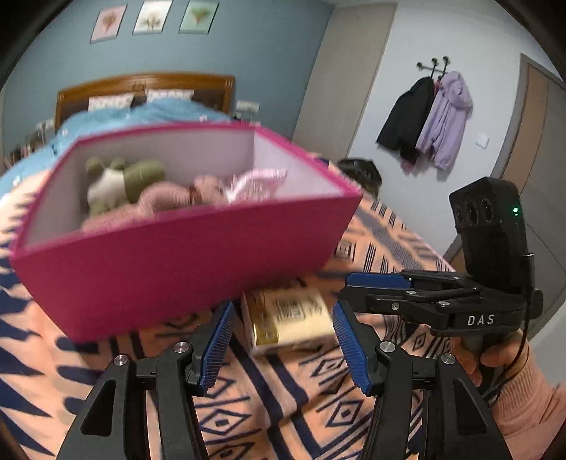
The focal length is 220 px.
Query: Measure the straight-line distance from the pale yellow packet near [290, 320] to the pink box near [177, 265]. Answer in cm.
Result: 9.7
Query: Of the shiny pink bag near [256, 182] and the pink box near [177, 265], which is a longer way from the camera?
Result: shiny pink bag
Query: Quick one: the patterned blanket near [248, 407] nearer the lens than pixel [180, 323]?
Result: Yes.
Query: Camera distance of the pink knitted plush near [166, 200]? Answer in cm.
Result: 18.5
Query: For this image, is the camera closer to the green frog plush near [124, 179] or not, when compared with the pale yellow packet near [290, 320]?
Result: No.
